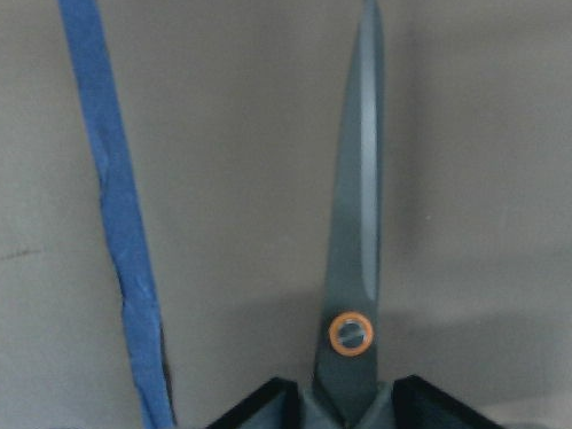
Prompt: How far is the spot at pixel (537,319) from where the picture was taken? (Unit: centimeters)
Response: ~14.8 centimeters

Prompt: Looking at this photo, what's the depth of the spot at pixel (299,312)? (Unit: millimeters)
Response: ~150 millimeters

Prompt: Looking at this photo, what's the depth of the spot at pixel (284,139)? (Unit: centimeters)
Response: ~14.2 centimeters

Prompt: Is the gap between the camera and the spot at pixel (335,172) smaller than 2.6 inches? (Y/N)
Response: N

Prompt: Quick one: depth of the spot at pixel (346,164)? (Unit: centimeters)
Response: ~14.0 centimeters

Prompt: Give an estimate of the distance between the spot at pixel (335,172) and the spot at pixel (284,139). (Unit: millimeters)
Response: ~16 millimeters

